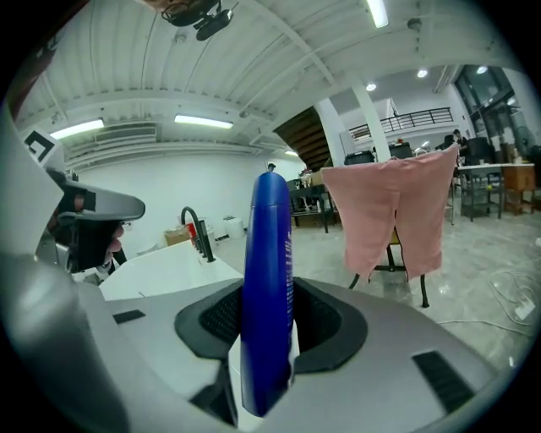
closest to lens, pixel 162,210 or pixel 184,266: pixel 184,266
point-to-point distance pixel 311,143–pixel 162,210: 4.56 meters
line length pixel 164,188 to pixel 282,164: 4.73 meters
